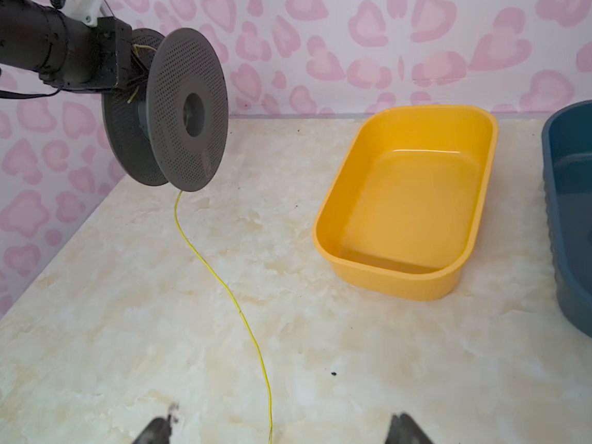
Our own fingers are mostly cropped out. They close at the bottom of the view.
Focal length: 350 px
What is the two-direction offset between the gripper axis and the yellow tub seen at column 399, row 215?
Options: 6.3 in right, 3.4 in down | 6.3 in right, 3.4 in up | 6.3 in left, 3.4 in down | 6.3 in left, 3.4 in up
6.3 in right, 3.4 in down
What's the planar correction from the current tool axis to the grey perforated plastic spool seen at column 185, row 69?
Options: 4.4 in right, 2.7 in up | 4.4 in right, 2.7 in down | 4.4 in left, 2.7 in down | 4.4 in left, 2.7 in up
4.4 in left, 2.7 in up
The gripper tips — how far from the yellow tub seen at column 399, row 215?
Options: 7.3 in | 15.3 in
15.3 in
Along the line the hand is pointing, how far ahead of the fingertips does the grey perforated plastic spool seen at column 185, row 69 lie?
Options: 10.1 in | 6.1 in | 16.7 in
16.7 in
